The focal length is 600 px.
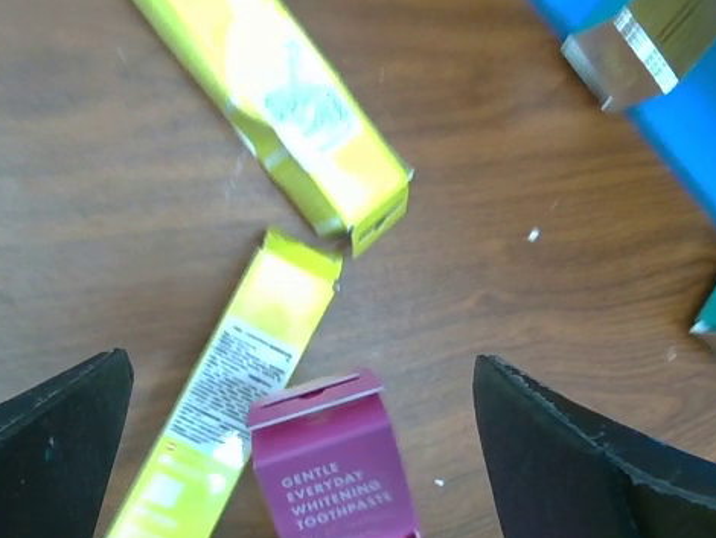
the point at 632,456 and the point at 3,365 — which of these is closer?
the point at 632,456

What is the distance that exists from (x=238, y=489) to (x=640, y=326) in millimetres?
244

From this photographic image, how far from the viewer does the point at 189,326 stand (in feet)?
0.87

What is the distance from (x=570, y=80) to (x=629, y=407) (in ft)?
0.62

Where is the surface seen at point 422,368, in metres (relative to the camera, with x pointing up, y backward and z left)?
(-0.051, -0.306, -0.033)

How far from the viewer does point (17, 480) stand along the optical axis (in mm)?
91

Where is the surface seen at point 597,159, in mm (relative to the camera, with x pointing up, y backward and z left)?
(62, -338, -135)

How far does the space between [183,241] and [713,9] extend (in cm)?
27.8

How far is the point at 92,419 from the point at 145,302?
0.474 feet

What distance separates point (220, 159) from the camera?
269 mm

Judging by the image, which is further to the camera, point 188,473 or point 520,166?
point 520,166

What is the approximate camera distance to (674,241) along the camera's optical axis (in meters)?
0.36

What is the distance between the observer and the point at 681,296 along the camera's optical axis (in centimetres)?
36.2

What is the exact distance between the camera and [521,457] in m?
0.11

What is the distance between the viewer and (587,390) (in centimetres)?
34.0

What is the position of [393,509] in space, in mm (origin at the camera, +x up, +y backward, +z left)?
(-71, -176, -11)

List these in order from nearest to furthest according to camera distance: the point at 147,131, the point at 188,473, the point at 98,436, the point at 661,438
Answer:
the point at 98,436
the point at 188,473
the point at 147,131
the point at 661,438

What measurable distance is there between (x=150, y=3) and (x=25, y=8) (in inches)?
2.14

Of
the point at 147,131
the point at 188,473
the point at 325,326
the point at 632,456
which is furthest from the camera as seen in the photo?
the point at 325,326

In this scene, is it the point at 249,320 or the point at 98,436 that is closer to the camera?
the point at 98,436

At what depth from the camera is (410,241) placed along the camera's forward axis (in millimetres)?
302

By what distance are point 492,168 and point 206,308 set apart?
16.4 centimetres

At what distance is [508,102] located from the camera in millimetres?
318
